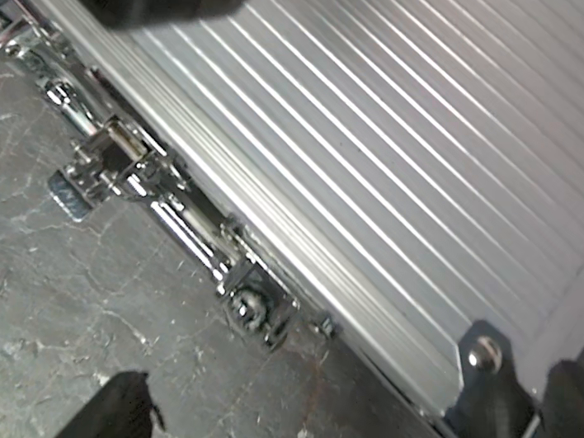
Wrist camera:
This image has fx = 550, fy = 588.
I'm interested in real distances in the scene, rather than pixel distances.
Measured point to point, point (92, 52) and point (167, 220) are 52 millimeters apart.
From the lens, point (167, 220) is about 160 millimeters away.
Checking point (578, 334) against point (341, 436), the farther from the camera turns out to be point (341, 436).
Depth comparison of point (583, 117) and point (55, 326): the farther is point (55, 326).
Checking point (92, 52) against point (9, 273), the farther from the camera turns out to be point (9, 273).
